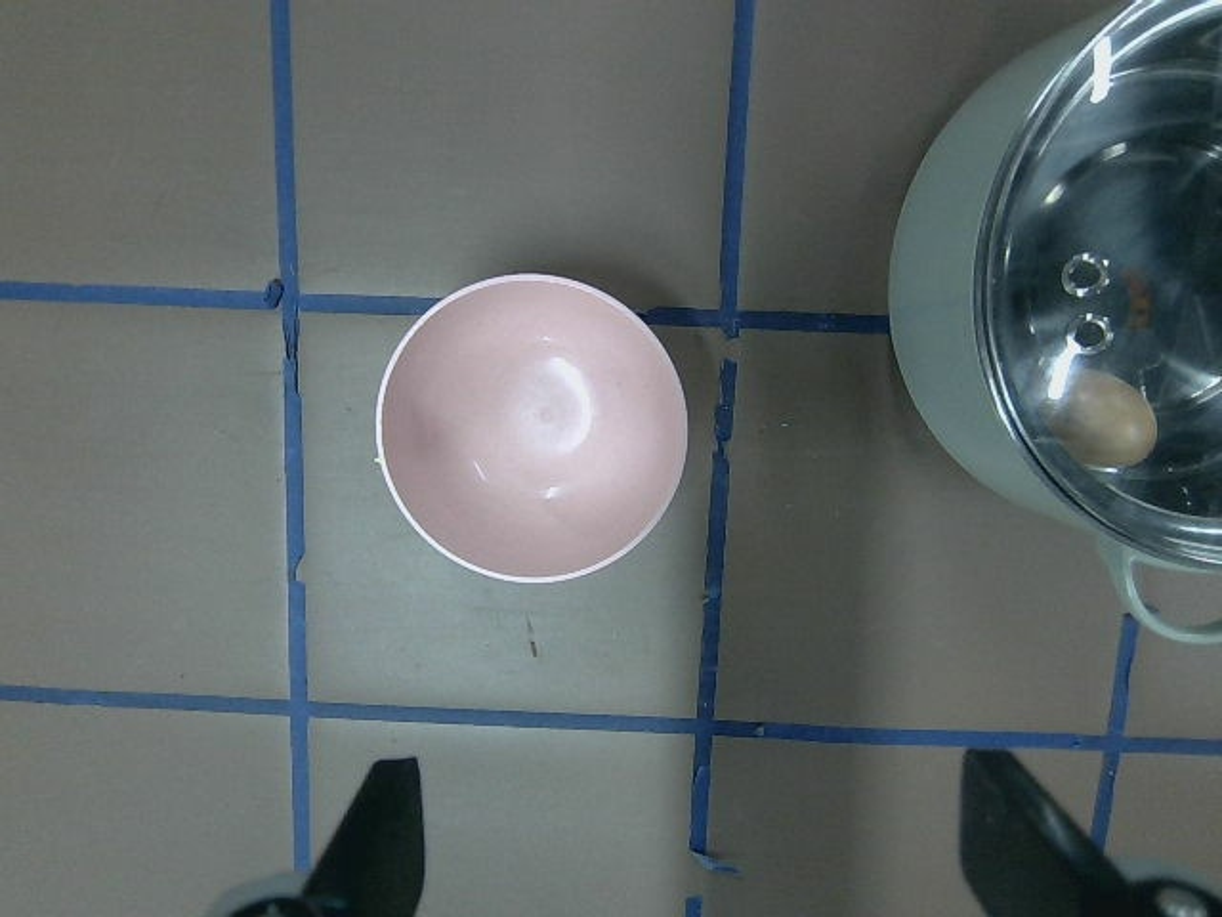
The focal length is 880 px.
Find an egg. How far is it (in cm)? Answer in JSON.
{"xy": [1104, 425], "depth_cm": 41.7}
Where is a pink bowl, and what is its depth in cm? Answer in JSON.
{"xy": [531, 411], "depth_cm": 48.1}
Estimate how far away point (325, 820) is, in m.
0.54
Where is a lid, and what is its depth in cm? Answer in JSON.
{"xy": [1100, 243], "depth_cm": 42.6}
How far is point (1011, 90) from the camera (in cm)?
37.0
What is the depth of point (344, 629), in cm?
51.5
